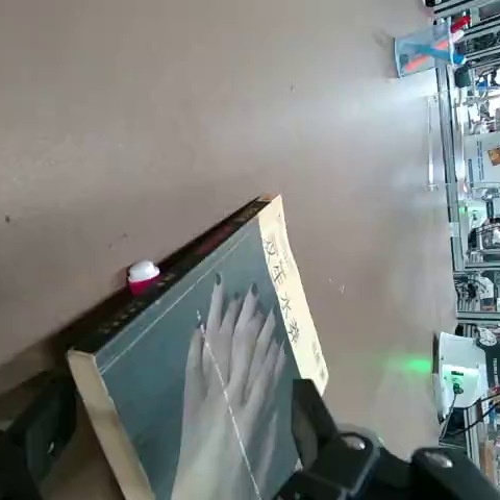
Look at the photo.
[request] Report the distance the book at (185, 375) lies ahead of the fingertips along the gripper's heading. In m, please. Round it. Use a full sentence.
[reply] Looking down the gripper's axis, the fingertips are behind the book at (185, 375) by 0.02 metres.
